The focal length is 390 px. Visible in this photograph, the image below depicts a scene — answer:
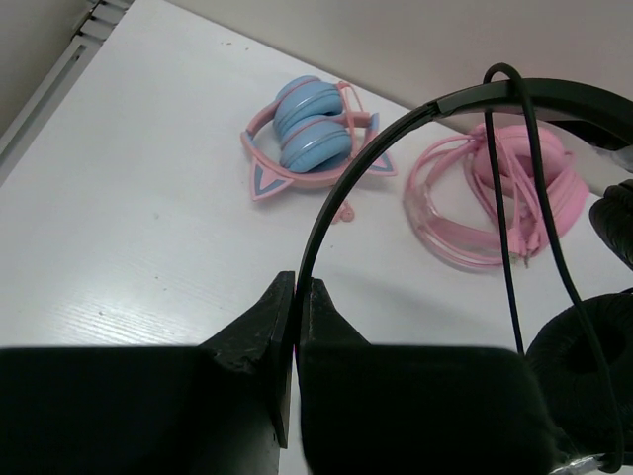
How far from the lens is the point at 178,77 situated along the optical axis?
486mm

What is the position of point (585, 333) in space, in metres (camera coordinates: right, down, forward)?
(0.111, 0.038, 0.158)

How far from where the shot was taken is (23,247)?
390 mm

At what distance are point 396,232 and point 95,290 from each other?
34.6 centimetres

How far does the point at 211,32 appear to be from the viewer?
1.693ft

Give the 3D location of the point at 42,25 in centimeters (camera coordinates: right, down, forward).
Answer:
(-32.7, -25.7, 45.8)

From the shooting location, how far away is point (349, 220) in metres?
0.479

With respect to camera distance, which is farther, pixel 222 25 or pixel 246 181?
pixel 222 25

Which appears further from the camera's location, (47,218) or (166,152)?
(166,152)

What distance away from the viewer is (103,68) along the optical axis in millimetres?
466

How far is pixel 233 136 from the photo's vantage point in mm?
479

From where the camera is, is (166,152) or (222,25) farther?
(222,25)

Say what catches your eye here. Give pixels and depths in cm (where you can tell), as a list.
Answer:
- black earcup [583, 355]: 15.8 cm
- headband [396, 128]

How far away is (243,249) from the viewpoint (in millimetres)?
441

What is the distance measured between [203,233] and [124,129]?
0.514 feet

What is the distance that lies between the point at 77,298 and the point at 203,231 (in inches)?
5.56

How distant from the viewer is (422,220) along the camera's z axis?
46.0 cm

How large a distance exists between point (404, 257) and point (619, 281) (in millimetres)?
333
